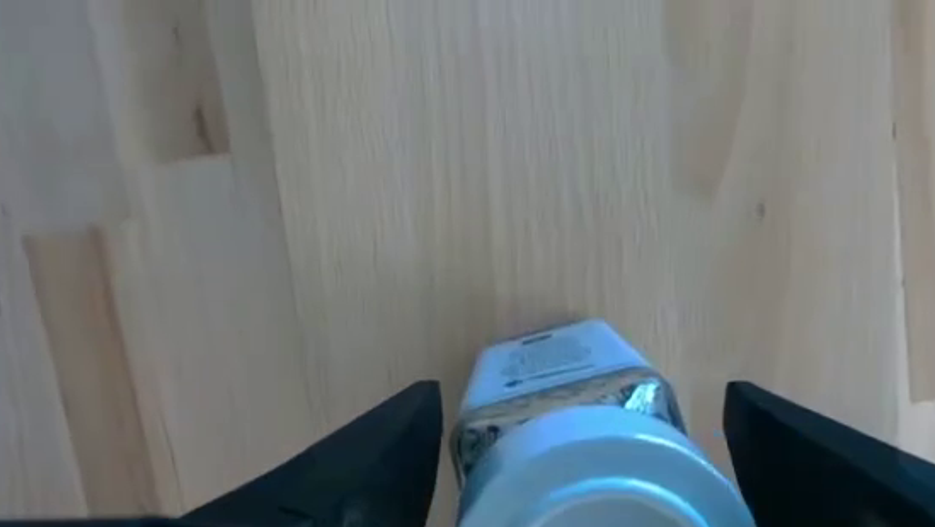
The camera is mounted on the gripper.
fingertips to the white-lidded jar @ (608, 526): 3.6 cm
